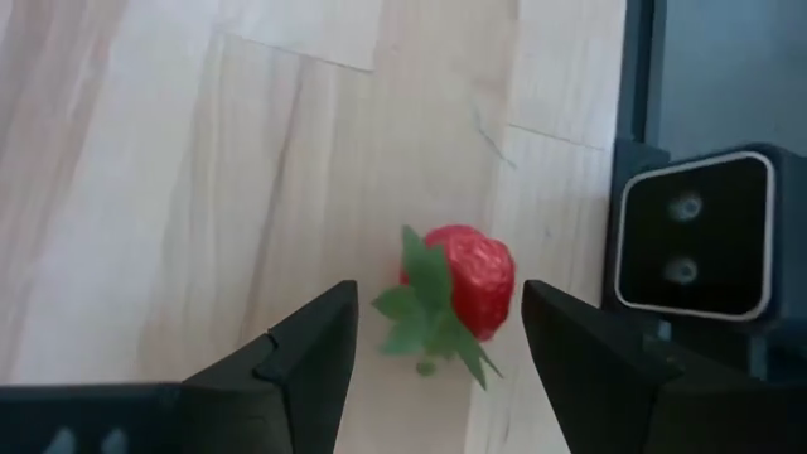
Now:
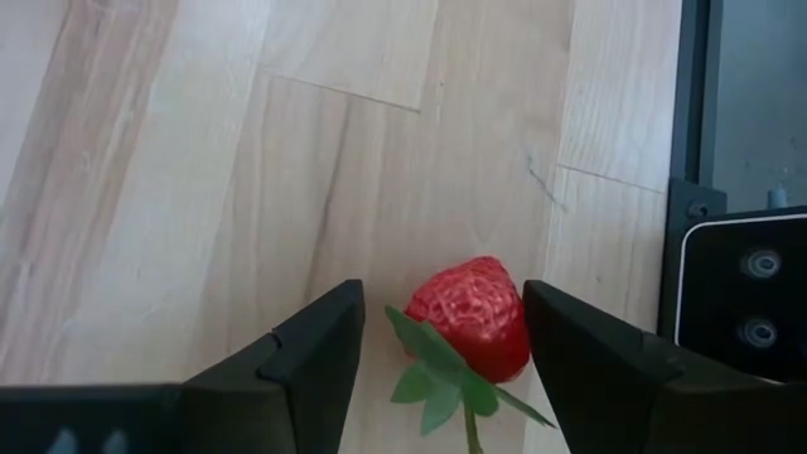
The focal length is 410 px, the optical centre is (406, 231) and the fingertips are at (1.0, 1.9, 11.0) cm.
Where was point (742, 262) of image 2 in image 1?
[670, 208]
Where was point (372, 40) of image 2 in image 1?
[324, 6]
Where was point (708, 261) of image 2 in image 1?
[642, 211]
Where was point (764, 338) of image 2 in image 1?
[687, 276]
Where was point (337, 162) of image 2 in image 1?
[291, 121]
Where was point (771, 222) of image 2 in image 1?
[693, 169]
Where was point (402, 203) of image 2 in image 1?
[355, 160]
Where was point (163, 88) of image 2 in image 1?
[122, 49]
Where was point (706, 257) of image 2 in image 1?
[641, 208]
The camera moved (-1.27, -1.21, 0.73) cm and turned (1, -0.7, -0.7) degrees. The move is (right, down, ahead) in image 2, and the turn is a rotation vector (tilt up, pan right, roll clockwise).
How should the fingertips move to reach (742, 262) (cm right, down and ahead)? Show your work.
Same point in image 1: (670, 208)
Lens distortion: small
Without the rotation = (670, 208) rotated by (-1, 0.7, 0.7) degrees = (677, 218)
Parallax in x = 677 - 742 = -65 px
Pixels from centre = 677 - 406 = 271 px
Depth = (focal length × move right - pixels from centre × move ahead) / parallax = (410 × (-1.27) - 271 × 0.73) / (-65) = (-520.7 - 197.83) / (-65) = -718.53 / (-65) = 11.1 cm
Right of the camera = (x - centre x) × depth / focal length = (742 - 406) × 11.1 / 410 = 9.1 cm
Down from the camera = (y - centre y) × depth / focal length = (262 - 231) × 11.1 / 410 = 0.8 cm
Offset = (right, down, depth) - fingertips = (9.1, 0.8, 11.1) - (1.0, 1.9, 11.0) = (8.1, -1.1, 0.1) cm
Between the fingers? no
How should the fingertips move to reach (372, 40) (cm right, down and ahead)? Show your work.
Same point in image 1: (324, 6)
Lens distortion: small
Without the rotation = (324, 6) rotated by (-1, 0.7, 0.7) degrees = (333, 15)
Parallax in x = 333 - 372 = -39 px
Pixels from centre = 333 - 406 = -73 px
Depth = (focal length × move right - pixels from centre × move ahead) / parallax = (410 × (-1.27) - (-73) × 0.73) / (-39) = (-520.7 - (-53.29)) / (-39) = -467.41 / (-39) = 12.0 cm
Right of the camera = (x - centre x) × depth / focal length = (372 - 406) × 12.0 / 410 = -1.0 cm
Down from the camera = (y - centre y) × depth / focal length = (40 - 231) × 12.0 / 410 = -5.6 cm
Offset = (right, down, depth) - fingertips = (-1.0, -5.6, 12.0) - (1.0, 1.9, 11.0) = (-2.0, -7.5, 1.0) cm
Between the fingers? no
